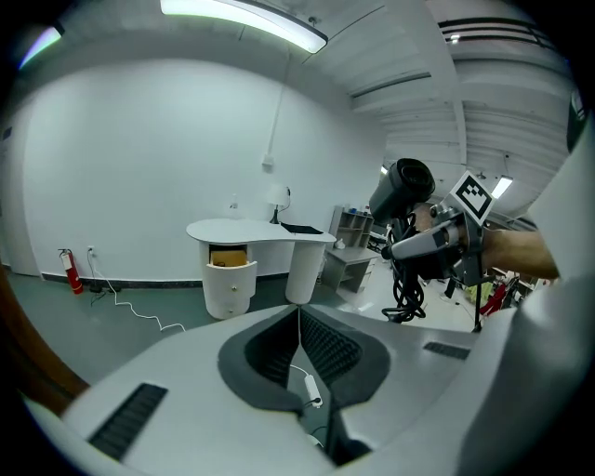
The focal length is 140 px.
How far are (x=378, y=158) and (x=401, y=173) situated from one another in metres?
2.55

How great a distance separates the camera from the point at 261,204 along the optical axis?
1354 mm

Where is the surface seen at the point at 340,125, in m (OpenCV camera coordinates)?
(0.573, -1.416, 1.469)

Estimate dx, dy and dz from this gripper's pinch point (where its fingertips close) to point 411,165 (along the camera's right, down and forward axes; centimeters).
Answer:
(15.5, -15.3, 4.3)

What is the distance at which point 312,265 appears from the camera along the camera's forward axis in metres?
1.27

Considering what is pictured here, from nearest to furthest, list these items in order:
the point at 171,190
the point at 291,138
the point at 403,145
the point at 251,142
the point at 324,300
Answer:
the point at 171,190
the point at 251,142
the point at 291,138
the point at 324,300
the point at 403,145

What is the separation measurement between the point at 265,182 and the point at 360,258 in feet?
5.14

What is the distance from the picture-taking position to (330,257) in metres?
1.88

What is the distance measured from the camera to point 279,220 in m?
1.51

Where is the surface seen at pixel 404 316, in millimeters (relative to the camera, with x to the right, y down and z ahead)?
(179, 132, 177)

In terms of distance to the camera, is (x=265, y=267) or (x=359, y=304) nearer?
(x=265, y=267)

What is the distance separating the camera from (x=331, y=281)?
6.112ft

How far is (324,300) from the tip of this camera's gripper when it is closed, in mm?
1662

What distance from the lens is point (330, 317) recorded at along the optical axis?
0.09 m

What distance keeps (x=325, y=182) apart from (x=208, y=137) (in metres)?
1.32

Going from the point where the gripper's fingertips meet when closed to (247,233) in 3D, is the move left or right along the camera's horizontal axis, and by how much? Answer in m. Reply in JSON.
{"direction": "left", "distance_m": 0.334}

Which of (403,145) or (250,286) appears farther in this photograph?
(403,145)

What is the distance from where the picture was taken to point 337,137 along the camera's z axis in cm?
150.3

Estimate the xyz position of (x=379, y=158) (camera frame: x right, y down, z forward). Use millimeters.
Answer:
(1434, -1326, 2010)

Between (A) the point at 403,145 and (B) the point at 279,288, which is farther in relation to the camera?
(A) the point at 403,145

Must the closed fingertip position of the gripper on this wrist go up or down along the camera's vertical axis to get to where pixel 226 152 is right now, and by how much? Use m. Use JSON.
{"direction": "up", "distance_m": 0.777}

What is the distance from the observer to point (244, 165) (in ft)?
3.78

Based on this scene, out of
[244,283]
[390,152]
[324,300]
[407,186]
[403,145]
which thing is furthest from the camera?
[390,152]

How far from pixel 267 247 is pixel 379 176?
222.8 centimetres

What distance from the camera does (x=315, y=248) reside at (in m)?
1.21

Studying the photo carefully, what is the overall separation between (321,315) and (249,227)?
1.08m

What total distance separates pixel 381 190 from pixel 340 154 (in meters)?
1.77
